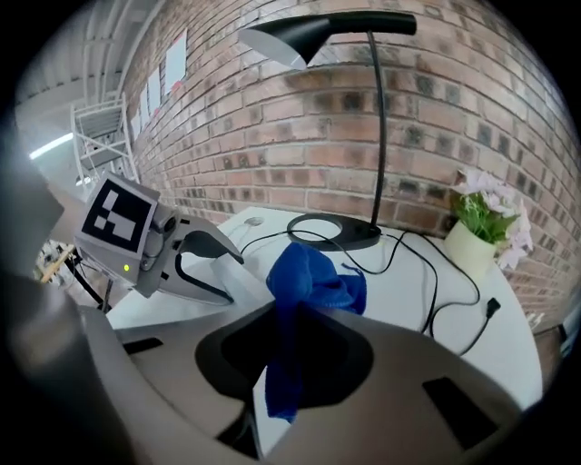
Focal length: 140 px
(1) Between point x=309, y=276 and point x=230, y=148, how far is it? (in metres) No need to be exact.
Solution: About 0.48 metres
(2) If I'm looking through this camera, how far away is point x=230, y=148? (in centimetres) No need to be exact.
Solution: About 40 centimetres
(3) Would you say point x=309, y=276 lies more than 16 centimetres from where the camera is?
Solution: No
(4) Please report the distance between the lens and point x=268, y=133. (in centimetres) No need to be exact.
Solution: About 33 centimetres
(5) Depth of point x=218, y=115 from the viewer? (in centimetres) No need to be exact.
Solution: About 35 centimetres
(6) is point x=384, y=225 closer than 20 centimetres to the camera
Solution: No
